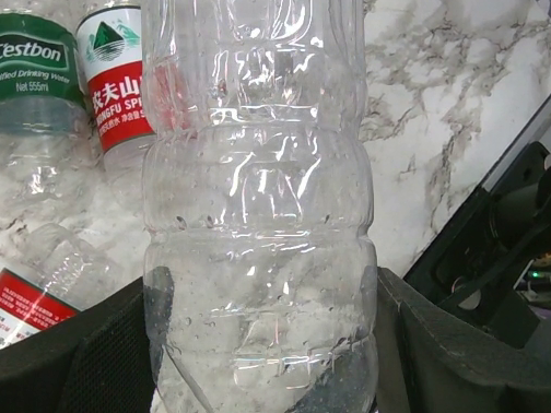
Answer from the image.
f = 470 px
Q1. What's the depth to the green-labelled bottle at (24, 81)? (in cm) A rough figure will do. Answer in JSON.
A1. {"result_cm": 29}

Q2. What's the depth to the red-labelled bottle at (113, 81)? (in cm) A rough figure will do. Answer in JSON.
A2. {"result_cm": 31}

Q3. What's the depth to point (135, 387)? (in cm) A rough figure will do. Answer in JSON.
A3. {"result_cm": 11}

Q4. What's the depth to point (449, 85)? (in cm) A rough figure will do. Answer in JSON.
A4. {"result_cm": 47}

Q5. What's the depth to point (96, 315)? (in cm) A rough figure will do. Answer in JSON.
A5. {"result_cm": 10}

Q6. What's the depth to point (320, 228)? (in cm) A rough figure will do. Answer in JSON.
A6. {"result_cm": 10}

